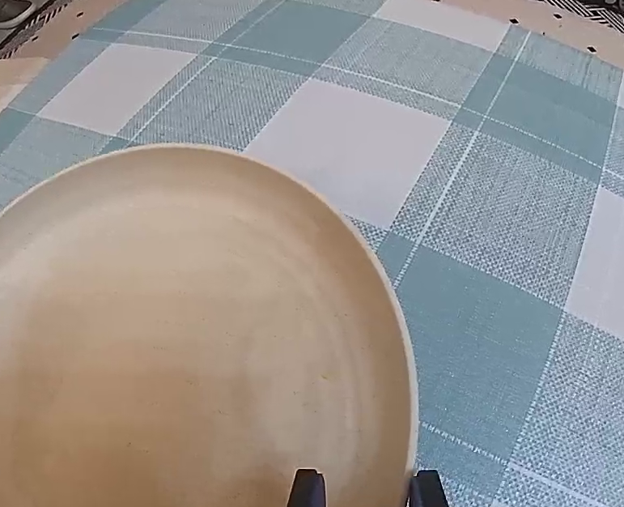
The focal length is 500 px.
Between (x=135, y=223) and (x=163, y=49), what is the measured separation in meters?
0.153

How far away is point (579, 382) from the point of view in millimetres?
151

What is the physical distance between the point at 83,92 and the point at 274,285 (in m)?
0.194

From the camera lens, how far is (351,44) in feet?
0.833

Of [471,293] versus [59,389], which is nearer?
[59,389]

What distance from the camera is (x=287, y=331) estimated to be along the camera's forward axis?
14.9 centimetres

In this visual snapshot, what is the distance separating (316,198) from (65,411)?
10.7 centimetres

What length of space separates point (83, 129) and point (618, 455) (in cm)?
28.4

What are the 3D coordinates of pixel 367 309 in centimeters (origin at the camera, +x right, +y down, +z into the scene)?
(1.6, 1.6, 13.9)

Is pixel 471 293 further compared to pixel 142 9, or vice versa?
pixel 142 9

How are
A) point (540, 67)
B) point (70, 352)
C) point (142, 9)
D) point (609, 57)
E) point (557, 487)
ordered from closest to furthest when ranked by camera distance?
point (557, 487)
point (70, 352)
point (540, 67)
point (142, 9)
point (609, 57)

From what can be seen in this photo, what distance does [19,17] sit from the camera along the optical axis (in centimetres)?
143.9

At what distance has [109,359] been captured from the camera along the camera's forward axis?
15.3 centimetres

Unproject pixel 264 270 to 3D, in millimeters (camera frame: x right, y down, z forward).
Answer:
(-15, 5, 158)

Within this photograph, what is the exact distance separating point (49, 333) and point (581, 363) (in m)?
0.190

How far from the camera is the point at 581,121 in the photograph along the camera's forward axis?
21.7cm

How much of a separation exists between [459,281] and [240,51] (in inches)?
6.93

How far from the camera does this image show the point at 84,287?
164mm

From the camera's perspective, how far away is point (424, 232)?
0.187m

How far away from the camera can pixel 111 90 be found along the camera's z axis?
10.09 inches

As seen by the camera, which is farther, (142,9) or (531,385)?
(142,9)

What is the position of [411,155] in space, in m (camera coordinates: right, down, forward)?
(0.041, -0.043, 0.208)

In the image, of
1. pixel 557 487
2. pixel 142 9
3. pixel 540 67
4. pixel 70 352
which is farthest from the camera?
pixel 142 9
